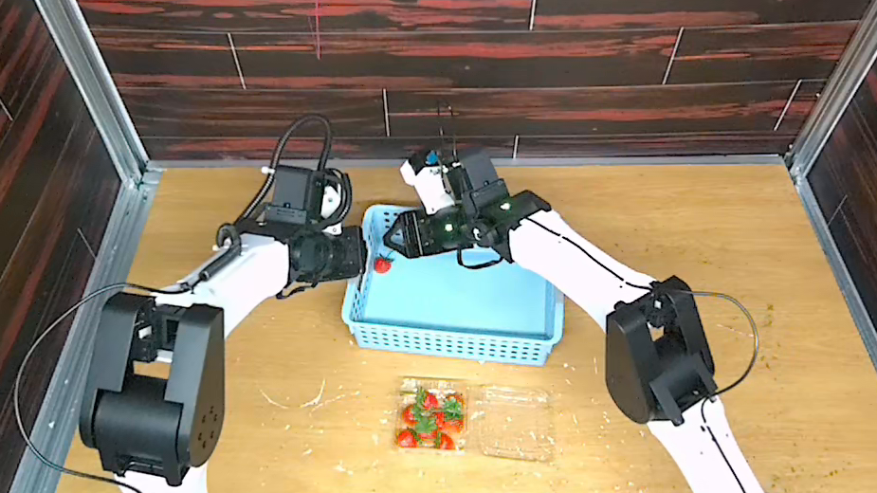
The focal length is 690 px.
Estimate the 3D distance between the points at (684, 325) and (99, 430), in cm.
52.5
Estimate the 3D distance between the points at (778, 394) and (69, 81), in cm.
114.4
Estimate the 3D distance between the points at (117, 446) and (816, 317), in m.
0.94
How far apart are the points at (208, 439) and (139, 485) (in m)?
0.07
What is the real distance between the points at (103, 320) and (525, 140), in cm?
83.3
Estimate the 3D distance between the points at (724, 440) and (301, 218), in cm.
50.2
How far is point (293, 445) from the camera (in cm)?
91.0
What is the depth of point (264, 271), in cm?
68.0
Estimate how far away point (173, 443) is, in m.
0.52
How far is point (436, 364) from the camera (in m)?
0.98
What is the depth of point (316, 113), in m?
0.83
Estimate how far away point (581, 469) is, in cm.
88.6
